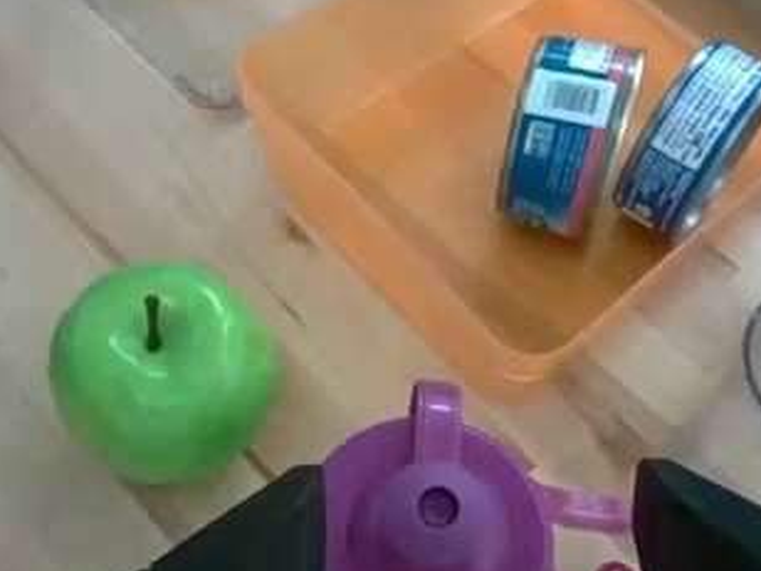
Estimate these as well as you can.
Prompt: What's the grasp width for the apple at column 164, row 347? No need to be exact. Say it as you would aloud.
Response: eight centimetres

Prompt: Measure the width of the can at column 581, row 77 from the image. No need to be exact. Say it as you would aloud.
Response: four centimetres

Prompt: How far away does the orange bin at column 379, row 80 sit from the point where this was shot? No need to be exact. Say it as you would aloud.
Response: forty centimetres

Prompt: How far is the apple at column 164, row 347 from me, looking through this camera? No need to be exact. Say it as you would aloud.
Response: twenty-eight centimetres

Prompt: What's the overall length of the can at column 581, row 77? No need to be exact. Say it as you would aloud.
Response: eight centimetres

